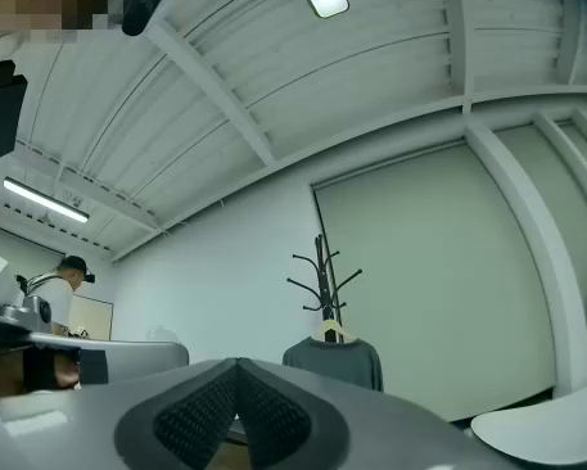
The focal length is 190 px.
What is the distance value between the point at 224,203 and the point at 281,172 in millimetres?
783

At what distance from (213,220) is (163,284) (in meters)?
1.12

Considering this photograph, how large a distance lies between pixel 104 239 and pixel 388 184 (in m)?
4.55

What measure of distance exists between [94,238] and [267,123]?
3811mm

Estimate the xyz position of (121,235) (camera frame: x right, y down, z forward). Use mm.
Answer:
(-3090, -94, 2682)

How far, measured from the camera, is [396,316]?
1243 millimetres

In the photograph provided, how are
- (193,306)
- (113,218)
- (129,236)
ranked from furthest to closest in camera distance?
(129,236), (113,218), (193,306)

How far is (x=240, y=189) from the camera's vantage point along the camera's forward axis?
2226 millimetres

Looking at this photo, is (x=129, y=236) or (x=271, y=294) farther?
(x=129, y=236)

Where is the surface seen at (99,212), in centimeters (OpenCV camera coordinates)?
(-290.8, -47.4, 207.9)

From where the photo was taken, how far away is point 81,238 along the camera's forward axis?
2.44 metres

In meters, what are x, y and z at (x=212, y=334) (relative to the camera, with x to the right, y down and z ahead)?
(-0.730, 0.927, 1.541)

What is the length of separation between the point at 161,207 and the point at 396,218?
2.80m

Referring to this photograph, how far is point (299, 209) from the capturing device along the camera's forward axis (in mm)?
1769

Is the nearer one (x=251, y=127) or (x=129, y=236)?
(x=251, y=127)

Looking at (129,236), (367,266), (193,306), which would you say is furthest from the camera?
(129,236)

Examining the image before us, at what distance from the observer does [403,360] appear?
3.587ft

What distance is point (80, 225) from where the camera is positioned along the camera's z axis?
2159mm

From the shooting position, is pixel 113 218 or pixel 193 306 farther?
pixel 113 218

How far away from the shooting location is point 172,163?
5.973ft

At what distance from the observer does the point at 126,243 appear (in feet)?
9.57

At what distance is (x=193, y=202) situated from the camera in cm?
223.1

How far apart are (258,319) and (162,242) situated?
2.13 meters
